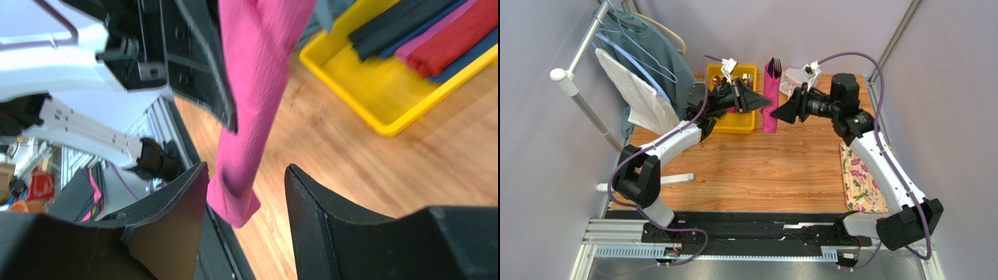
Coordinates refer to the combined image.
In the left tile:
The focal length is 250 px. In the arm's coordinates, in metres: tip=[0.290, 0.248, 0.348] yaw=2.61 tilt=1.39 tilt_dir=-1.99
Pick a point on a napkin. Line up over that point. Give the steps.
Napkin: at (248, 117)
Where the gripper would land: (244, 168)
Offset right in the image ≈ 0.018 m
Offset up in the image ≈ 0.014 m
Image right, in the arm's axes = (cos(yaw), sin(yaw)) = (cos(2.61), sin(2.61)) = (-0.862, 0.507)
Image up, in the arm's axes = (-sin(yaw), cos(yaw)) = (-0.507, -0.862)
Move = offset right * image right + offset up * image up = 0.018 * (-0.862, 0.507) + 0.014 * (-0.507, -0.862) = (-0.023, -0.003) m
Target = tip + move = (0.290, 0.248) + (-0.023, -0.003) = (0.267, 0.245) m
Length of the move = sqrt((-0.023)^2 + (-0.003)^2) = 0.023 m
Already lined up (within 0.02 m)? 0.023 >= 0.02, so no
